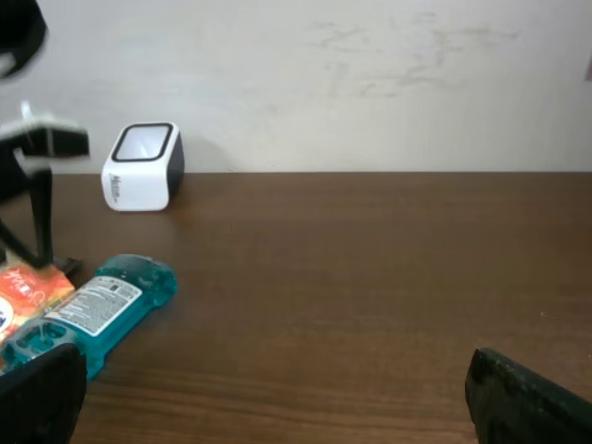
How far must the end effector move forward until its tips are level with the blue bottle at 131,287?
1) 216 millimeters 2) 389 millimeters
1)
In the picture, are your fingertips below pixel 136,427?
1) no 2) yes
1)
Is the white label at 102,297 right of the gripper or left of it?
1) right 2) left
2)
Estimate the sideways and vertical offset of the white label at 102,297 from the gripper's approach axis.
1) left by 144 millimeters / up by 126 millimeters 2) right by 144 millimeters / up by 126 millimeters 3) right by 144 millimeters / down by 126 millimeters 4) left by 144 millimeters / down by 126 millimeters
4)
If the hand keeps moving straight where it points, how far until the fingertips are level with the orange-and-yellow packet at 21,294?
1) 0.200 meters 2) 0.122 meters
1)
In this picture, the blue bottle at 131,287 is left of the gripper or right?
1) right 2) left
2)
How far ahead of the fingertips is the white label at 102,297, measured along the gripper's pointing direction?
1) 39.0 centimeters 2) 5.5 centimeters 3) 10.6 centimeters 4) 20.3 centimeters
4)
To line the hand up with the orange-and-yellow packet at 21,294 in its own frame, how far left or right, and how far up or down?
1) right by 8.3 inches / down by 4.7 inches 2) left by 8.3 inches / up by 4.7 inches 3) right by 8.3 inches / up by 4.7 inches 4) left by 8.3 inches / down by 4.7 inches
4)
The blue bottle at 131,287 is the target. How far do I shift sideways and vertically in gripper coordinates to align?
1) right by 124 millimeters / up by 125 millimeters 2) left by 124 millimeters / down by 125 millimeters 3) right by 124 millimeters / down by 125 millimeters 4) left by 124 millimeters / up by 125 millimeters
2)
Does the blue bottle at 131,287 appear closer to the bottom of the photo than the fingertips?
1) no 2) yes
1)
